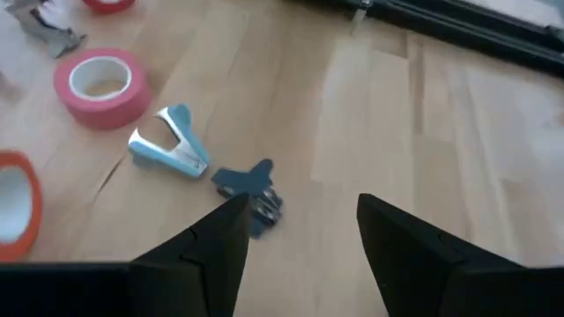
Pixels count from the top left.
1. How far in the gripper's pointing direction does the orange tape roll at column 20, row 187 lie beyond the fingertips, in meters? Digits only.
0.063
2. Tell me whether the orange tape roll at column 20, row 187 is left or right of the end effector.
left
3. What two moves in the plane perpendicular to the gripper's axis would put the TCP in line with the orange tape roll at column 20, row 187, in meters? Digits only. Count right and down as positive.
[-0.173, 0.023]
